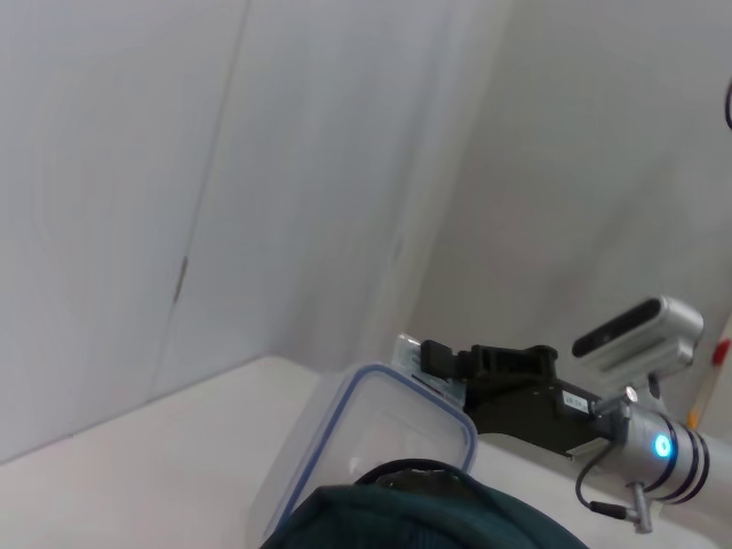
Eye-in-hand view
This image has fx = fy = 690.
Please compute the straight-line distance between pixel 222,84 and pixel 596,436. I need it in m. 0.390 metres.
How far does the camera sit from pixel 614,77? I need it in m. 1.424 metres.
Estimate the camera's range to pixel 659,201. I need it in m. 1.428 metres.
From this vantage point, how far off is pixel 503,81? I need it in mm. 1485 millimetres.
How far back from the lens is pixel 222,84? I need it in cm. 56.5 centimetres.
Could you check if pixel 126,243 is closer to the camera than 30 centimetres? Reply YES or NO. NO.
